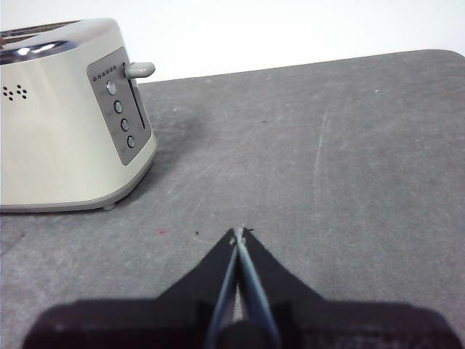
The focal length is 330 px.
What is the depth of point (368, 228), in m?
0.289
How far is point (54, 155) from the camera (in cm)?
31.8
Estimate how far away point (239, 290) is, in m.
0.124
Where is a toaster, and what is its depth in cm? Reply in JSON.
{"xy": [80, 143], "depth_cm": 31.7}
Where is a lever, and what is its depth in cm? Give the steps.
Pixel: (142, 69)
Edge pixels: (125, 70), (154, 70)
Size in pixels = 154 - 125 = 29 px
Physical size: about 3.0 cm
Distance = focal length * physical size / size in pixels = 330 * 3.0 / 29 = 34.1 cm
